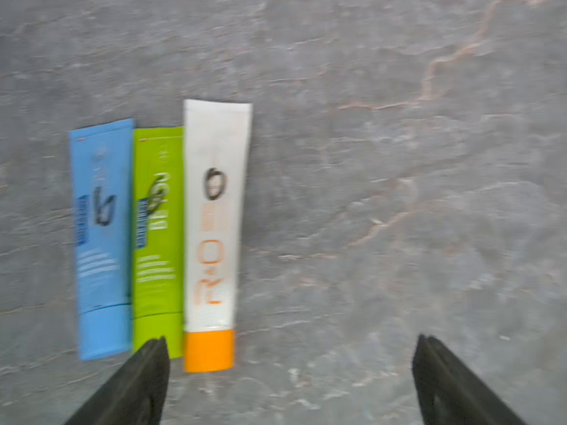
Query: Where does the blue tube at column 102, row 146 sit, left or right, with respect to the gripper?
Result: left
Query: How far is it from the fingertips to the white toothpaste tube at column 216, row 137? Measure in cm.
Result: 17.1 cm
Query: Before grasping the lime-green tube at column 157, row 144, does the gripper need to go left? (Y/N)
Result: Y
